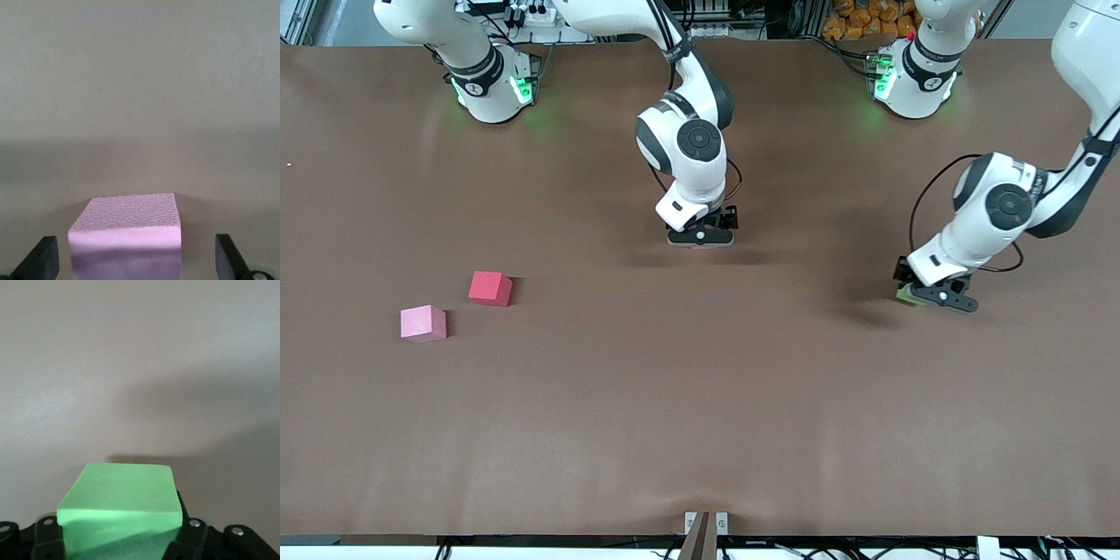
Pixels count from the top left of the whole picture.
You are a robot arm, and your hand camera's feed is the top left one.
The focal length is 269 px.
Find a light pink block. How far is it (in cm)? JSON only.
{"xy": [126, 251], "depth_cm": 13.3}
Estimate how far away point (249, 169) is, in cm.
19.6
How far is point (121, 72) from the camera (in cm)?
18.6
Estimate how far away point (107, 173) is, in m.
0.195
